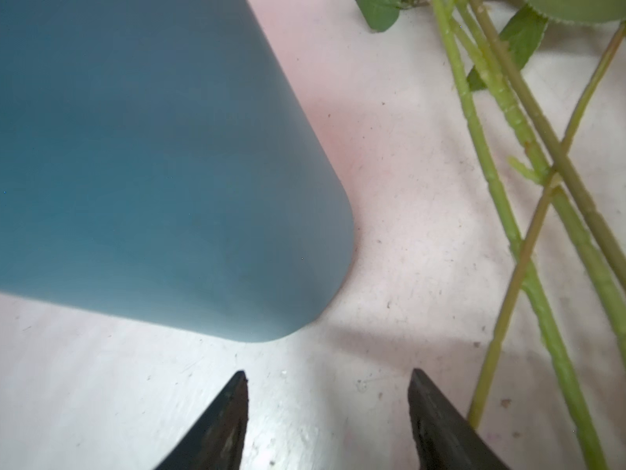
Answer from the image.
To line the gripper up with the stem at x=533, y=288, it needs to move 8.6 centimetres right.
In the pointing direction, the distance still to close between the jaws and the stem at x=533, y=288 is 2.8 centimetres.
